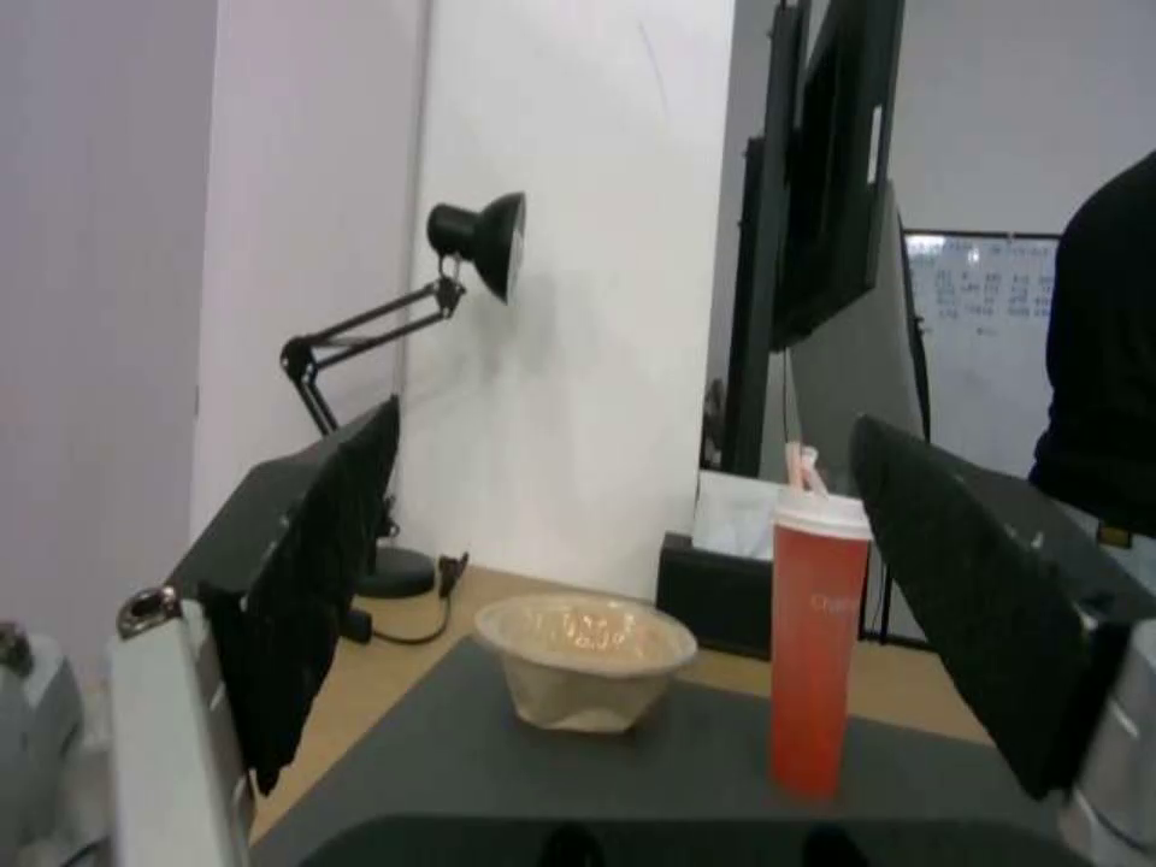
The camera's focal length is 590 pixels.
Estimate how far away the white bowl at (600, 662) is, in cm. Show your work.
Physical size ≈ 16.4 cm
Edge pixels: (503, 662), (688, 662)
Size in pixels = 688 - 503 = 185 px
Depth = focal length · physical size / size in pixels = 590 · 16.4 / 185 = 52.3 cm
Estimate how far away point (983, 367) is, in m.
2.579
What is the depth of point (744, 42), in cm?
292.4
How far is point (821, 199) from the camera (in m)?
0.971
